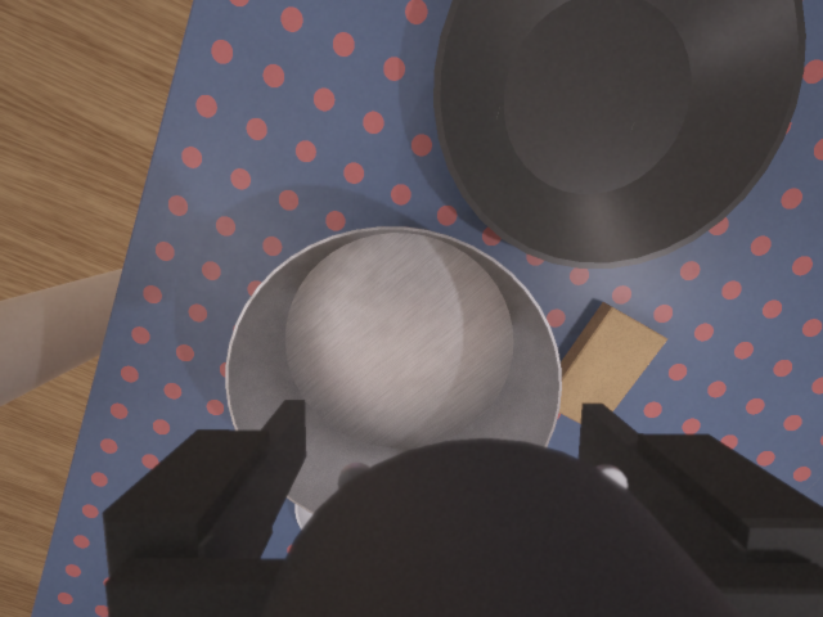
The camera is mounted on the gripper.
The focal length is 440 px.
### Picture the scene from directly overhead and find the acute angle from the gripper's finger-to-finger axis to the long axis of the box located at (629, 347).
roughly 62 deg

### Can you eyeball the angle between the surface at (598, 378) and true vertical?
roughly 90 deg

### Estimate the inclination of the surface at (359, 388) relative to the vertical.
roughly 90 deg

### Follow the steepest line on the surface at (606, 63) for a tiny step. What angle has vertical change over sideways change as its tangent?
roughly 0 deg

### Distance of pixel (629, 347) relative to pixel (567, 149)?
roughly 106 mm

